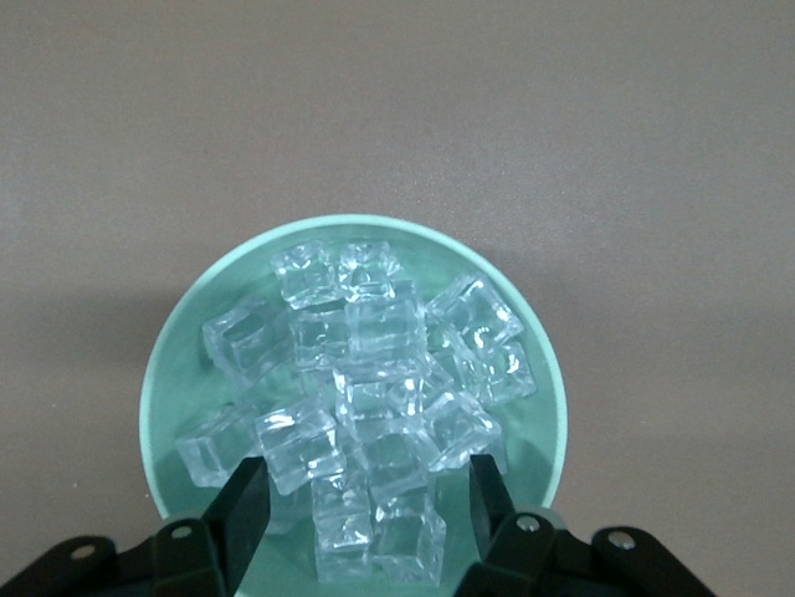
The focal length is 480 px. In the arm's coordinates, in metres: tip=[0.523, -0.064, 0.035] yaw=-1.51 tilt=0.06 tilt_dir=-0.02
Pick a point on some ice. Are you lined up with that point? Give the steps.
Ice: at (367, 398)
Where the gripper would land: (369, 468)
Offset right in the image ≈ 0.000 m
Offset up in the image ≈ 0.025 m
Image right, in the arm's axes = (cos(yaw), sin(yaw)) = (cos(-1.51), sin(-1.51)) = (0.061, -0.998)
Image up, in the arm's axes = (-sin(yaw), cos(yaw)) = (0.998, 0.061)
Move = offset right × image right + offset up × image up = 0.000 × (0.061, -0.998) + 0.025 × (0.998, 0.061) = (0.025, 0.002) m
New position = tip + move = (0.523, -0.064) + (0.025, 0.002) = (0.548, -0.062) m
Distance to move = √(0.025² + 0.002²) = 0.025 m
Lined up (within 0.02 m)? 0.025 ≥ 0.02, so no
